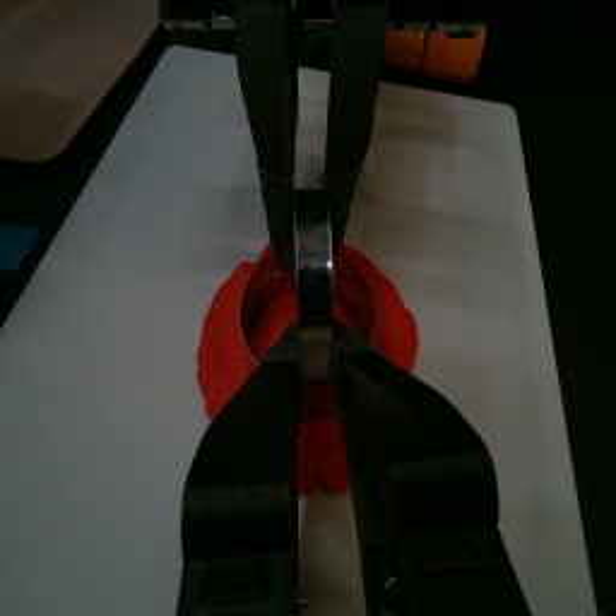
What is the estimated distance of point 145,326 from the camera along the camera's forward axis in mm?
160

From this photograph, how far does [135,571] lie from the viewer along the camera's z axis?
4.90 inches

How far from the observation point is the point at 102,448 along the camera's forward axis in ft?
0.461

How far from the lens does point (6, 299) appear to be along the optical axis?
163 millimetres

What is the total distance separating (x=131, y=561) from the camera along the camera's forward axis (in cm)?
12.6

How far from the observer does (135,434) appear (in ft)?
0.468

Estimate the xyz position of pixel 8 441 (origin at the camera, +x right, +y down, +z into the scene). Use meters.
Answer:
(-0.112, 0.036, 0.138)

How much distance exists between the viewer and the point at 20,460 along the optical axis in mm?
136

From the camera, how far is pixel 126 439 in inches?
5.58

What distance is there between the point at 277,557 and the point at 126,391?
0.341 feet

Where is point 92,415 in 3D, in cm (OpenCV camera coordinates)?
(-8.4, 3.0, 14.5)

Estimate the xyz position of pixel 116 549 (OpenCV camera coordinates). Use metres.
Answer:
(-0.066, 0.061, 0.127)

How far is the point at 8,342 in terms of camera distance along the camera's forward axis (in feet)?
0.508

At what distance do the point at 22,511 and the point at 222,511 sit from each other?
10.6cm
